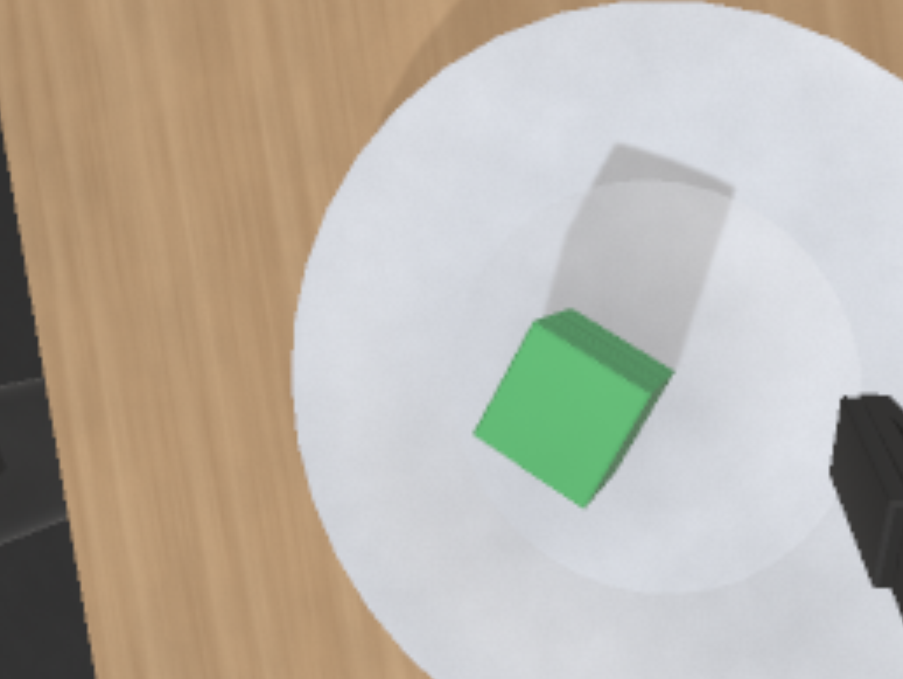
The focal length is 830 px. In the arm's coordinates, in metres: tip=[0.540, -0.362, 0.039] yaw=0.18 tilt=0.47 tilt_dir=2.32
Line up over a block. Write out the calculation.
Block: pixel (572, 404)
Where the gripper would land: (636, 318)
Gap right in the picture ≈ -0.008 m
Gap up in the picture ≈ -0.018 m
Picture right, in the arm's axes = (cos(yaw), sin(yaw)) = (cos(0.18), sin(0.18)) = (0.984, 0.179)
Picture up, in the arm's axes = (-sin(yaw), cos(yaw)) = (-0.179, 0.984)
Move = gap right × picture right + gap up × picture up = -0.008 × (0.984, 0.179) + (-0.018) × (-0.179, 0.984) = (-0.005, -0.019) m
Target = tip + move = (0.540, -0.362) + (-0.005, -0.019) = (0.535, -0.381) m
Length of the move = √((-0.005)² + (-0.019)²) = 0.01965 m
Lined up already (within 0.02 m)? 0.01965 < 0.02, so yes
